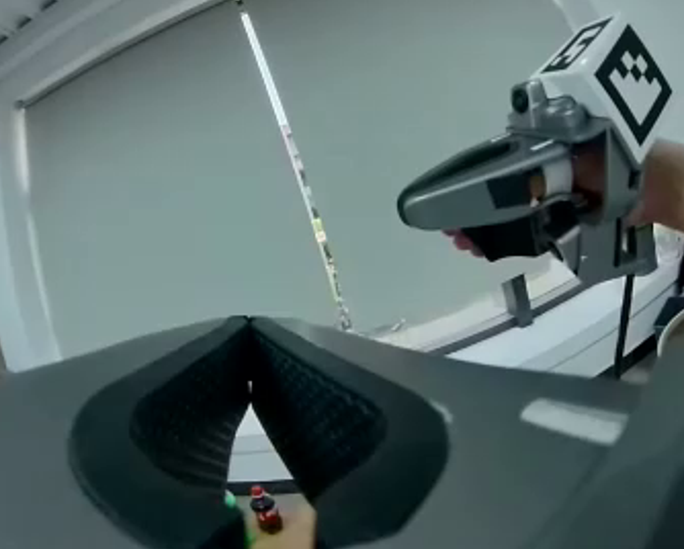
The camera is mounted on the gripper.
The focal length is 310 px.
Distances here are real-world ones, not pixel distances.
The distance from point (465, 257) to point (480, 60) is 1.0 meters.
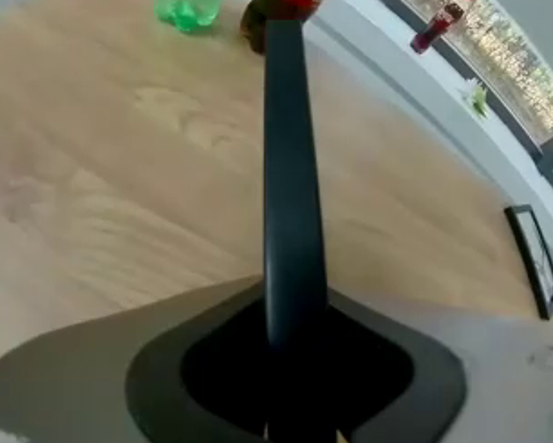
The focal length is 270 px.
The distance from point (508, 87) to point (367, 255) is 1.2 meters.
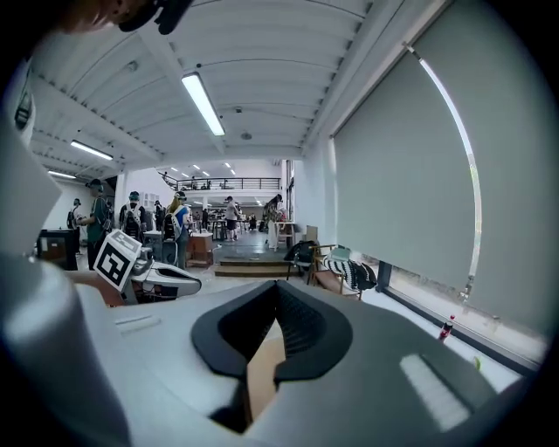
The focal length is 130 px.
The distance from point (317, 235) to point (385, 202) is 1.4 meters.
